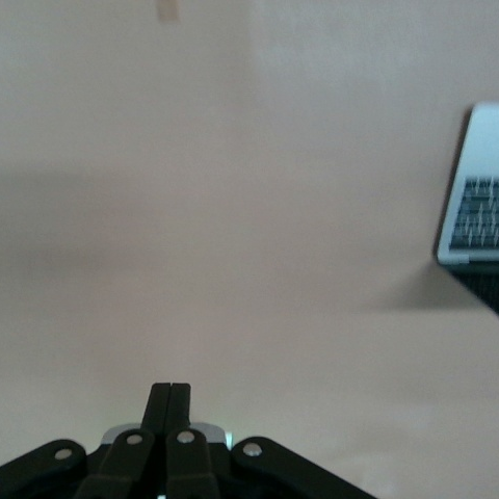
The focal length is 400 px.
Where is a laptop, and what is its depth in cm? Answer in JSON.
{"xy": [480, 248], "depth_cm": 56.9}
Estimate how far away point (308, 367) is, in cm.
63.8
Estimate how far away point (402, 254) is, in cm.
57.4
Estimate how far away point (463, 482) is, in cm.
74.1
